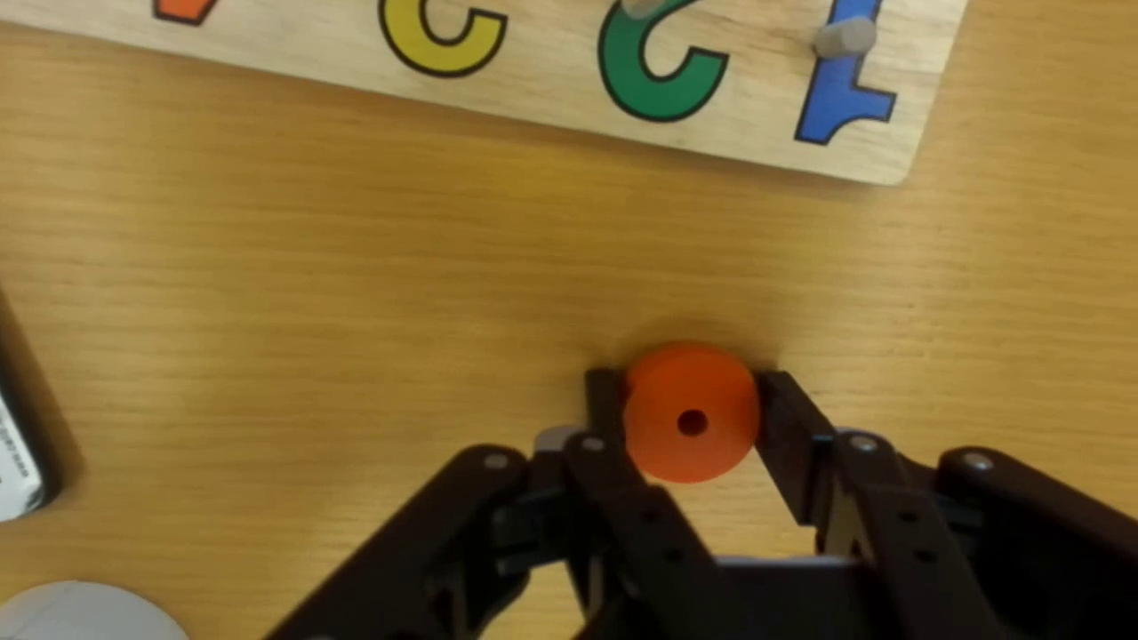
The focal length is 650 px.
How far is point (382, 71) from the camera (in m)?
0.13
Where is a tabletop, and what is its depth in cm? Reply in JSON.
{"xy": [356, 266], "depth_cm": 15.6}
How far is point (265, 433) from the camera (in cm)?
16.8
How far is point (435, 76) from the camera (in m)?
0.13
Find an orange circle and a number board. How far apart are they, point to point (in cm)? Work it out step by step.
Orange circle: at (691, 400), depth ≈ 15.9 cm
Number board: at (551, 67), depth ≈ 13.3 cm
Offset in the image plane ≈ 7.8 cm
Depth offset = 15.9 − 13.3 = 2.6 cm
Distance = √(offset in the image plane² + depth offset²) = √(7.8² + 2.6²) = 8.2 cm
